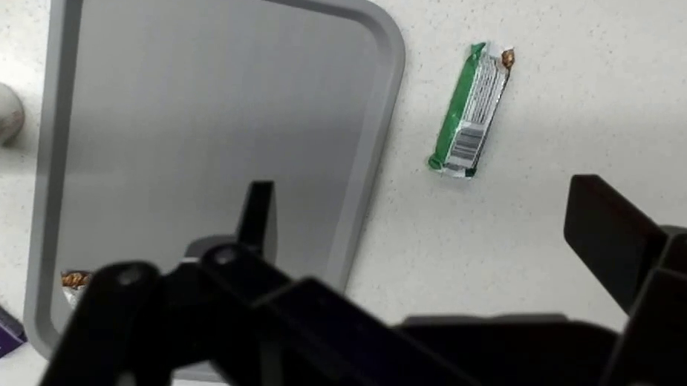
The green packet at pixel (484,73) has a width of four centimetres.
